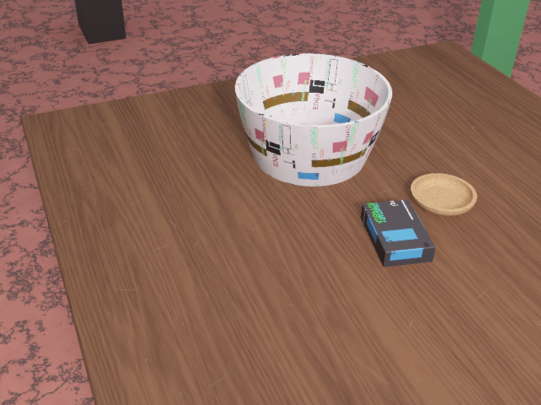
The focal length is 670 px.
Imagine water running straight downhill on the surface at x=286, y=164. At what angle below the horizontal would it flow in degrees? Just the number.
75

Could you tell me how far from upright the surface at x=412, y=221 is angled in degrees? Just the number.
90

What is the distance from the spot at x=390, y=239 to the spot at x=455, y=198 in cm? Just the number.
15

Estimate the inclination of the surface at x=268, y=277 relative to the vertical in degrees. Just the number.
90

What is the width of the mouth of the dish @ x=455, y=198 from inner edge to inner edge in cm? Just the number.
7

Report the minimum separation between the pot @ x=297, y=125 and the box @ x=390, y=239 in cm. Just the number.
7

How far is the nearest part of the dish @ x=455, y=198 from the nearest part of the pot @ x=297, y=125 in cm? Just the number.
7

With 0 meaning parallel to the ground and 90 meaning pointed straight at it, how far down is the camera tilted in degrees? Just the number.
37

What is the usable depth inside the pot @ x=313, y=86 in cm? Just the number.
10

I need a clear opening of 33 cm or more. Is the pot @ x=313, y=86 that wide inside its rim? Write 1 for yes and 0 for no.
0

